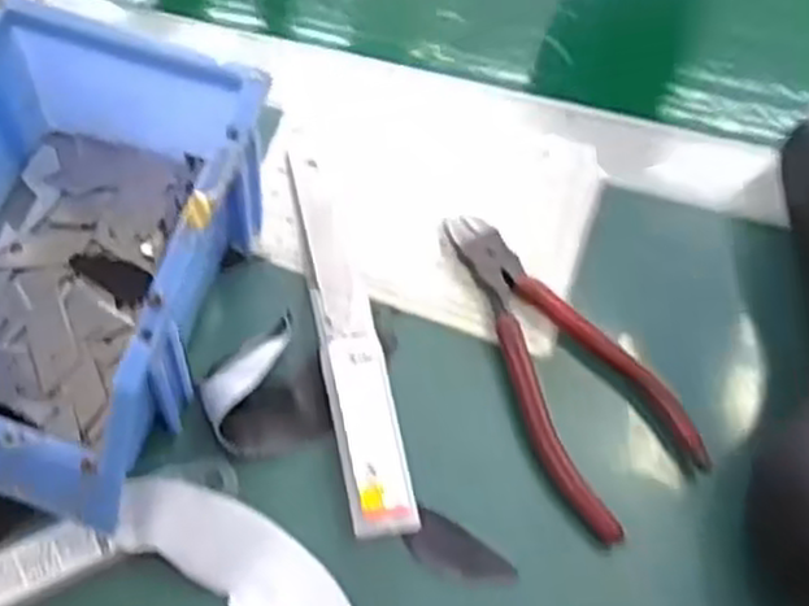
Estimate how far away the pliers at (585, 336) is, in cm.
39.3
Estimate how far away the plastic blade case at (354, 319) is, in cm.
39.5
